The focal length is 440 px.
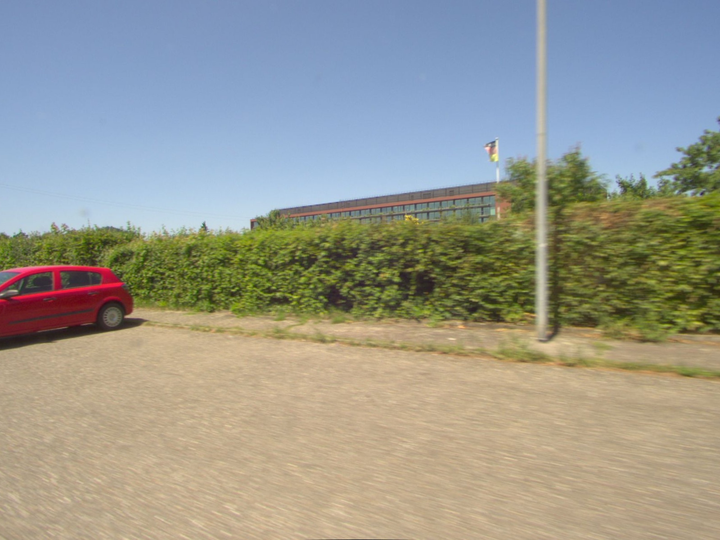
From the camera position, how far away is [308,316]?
981cm

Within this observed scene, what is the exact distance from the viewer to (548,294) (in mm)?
6995

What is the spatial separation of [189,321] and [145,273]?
12.4 feet

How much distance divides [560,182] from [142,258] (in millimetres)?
11343

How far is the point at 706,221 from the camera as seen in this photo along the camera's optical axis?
625 cm

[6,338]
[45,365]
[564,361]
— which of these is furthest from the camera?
[6,338]

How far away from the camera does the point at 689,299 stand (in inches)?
267

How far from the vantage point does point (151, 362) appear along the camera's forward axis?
6.66m

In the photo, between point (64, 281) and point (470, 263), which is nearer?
point (470, 263)

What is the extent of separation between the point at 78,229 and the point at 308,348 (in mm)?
11117

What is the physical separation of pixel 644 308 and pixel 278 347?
570 cm

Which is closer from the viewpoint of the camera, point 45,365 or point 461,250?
point 45,365

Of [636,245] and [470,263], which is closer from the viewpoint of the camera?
[636,245]

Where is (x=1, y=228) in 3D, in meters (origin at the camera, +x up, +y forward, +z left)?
(3.69, 40.97, 33.35)

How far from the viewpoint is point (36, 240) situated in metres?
16.7

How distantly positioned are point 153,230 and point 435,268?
13.0m

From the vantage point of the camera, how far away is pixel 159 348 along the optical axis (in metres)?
7.67

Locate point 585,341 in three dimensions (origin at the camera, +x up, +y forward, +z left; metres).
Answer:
(-1.04, 6.67, -3.40)

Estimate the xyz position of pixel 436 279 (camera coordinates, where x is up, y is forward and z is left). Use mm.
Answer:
(-187, 8914, -1532)

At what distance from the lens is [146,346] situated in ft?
25.6

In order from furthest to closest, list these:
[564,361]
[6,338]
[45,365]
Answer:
1. [6,338]
2. [45,365]
3. [564,361]

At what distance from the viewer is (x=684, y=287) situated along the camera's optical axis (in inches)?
252

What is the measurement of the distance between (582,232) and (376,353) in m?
3.93
